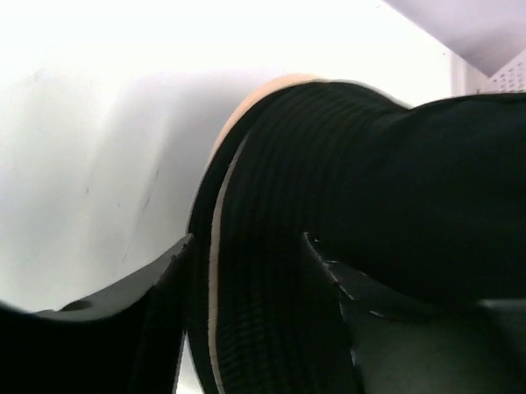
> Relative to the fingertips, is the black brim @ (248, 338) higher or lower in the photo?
lower
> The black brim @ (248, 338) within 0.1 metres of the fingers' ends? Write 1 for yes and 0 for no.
1
